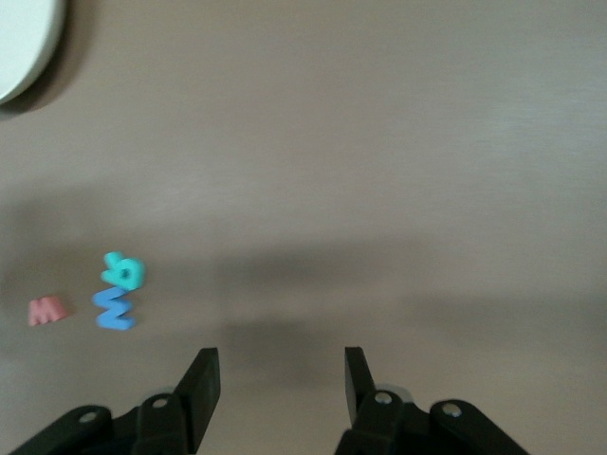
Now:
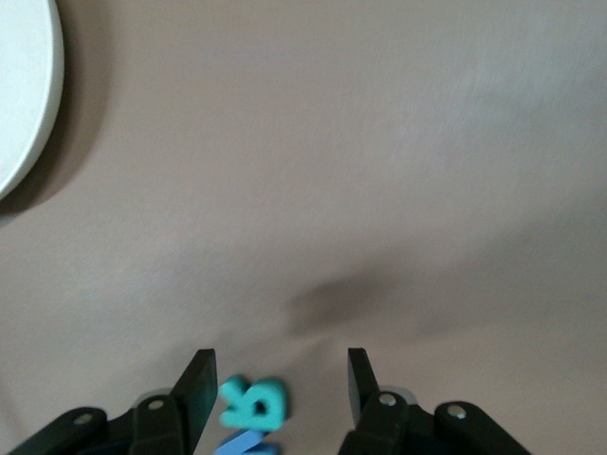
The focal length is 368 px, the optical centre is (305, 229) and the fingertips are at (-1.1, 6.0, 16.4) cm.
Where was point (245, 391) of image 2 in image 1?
[119, 261]
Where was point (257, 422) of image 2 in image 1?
[121, 282]
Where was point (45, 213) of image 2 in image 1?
[34, 119]
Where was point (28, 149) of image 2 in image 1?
[25, 72]
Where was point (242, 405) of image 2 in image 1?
[115, 269]
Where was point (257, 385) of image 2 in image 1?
[128, 259]
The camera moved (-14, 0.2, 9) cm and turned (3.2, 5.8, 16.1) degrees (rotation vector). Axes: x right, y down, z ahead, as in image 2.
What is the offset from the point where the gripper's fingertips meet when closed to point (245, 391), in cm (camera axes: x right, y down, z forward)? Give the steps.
Match in image 1: (119, 261)
Lens distortion: small
Without the rotation = (119, 261) rotated by (-3.2, -5.8, -16.1) degrees = (88, 343)
Disparity in x = 88 - 245 = -157 px
Pixels from centre = 88 - 305 = -217 px
Depth = (focal length × move right - pixels from centre × move ahead) / disparity = (368 × (-14) - (-217) × 9) / (-157) = (-5152 - (-1953)) / (-157) = -3199 / (-157) = 20.4 cm
Right of the camera = (x - centre x) × depth / focal length = (245 - 305) × 20.4 / 368 = -3.3 cm
Down from the camera = (y - centre y) × depth / focal length = (391 - 229) × 20.4 / 368 = 9.0 cm
Offset = (right, down, depth) - fingertips = (-3.3, 9.0, 20.4) - (-1.1, 6.0, 16.4) = (-2.2, 3.0, 4.0) cm
Between the fingers? no
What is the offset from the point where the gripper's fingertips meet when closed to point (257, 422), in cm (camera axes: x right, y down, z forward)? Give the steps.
Match in image 1: (121, 282)
Lens distortion: small
Without the rotation = (121, 282) rotated by (-3.2, -5.8, -16.1) degrees = (96, 365)
Disparity in x = 96 - 257 = -161 px
Pixels from centre = 96 - 305 = -209 px
Depth = (focal length × move right - pixels from centre × move ahead) / disparity = (368 × (-14) - (-209) × 9) / (-161) = (-5152 - (-1881)) / (-161) = -3271 / (-161) = 20.3 cm
Right of the camera ≈ -2.7 cm
Down from the camera ≈ 10.8 cm
Offset = (right, down, depth) - fingertips = (-2.7, 10.8, 20.3) - (-1.1, 6.0, 16.4) = (-1.6, 4.8, 3.9) cm
Between the fingers? no
